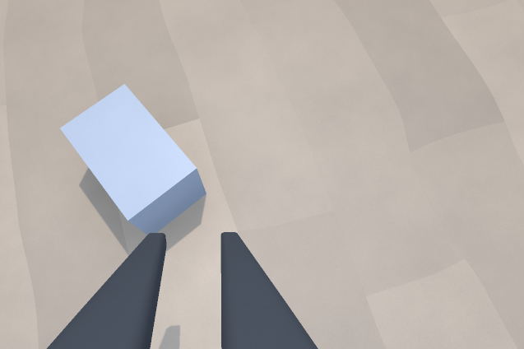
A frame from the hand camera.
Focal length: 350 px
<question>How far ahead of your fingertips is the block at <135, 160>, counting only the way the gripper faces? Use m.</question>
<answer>0.048 metres</answer>
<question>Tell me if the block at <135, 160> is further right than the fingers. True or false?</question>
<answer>false</answer>
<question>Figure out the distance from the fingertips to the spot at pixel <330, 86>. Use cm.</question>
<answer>13.9 centimetres</answer>
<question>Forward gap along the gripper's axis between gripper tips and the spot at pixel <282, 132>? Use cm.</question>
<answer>9.2 centimetres</answer>
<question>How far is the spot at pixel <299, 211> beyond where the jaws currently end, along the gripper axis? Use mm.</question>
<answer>53 millimetres</answer>
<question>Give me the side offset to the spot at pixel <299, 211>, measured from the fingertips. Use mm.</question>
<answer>right 52 millimetres</answer>
